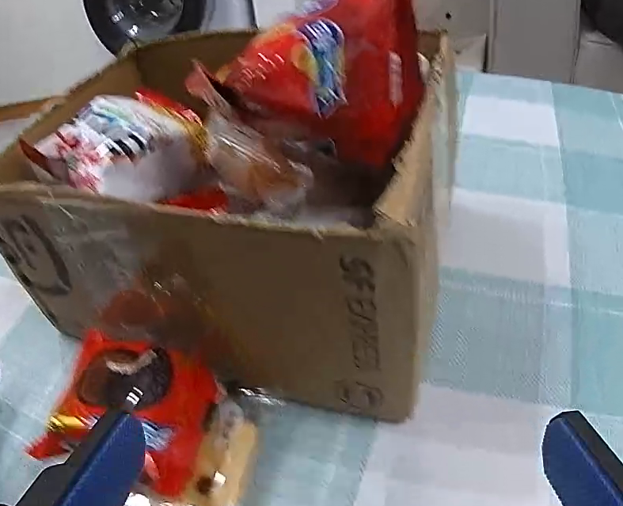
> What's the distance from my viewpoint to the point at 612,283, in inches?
9.8 inches
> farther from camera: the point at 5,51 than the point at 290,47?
yes
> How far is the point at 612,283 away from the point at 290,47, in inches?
9.0 inches
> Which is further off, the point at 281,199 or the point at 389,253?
the point at 281,199
